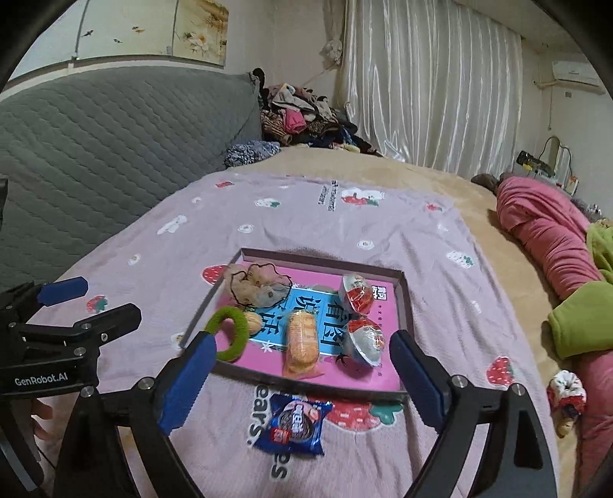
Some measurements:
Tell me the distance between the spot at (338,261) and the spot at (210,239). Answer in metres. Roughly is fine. 0.29
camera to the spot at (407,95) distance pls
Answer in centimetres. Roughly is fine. 170
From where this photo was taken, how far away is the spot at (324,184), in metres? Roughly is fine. 0.78
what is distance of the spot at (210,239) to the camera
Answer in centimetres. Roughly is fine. 50
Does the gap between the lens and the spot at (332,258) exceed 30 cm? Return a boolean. True
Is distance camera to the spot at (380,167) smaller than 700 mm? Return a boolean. False
